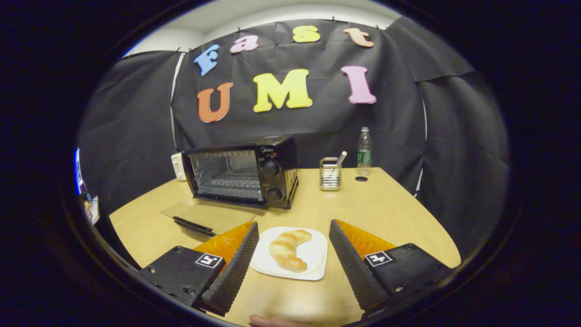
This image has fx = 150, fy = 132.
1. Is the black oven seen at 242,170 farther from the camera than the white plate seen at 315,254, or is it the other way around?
black oven
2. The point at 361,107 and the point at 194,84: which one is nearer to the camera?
point at 361,107
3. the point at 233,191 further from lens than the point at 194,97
no
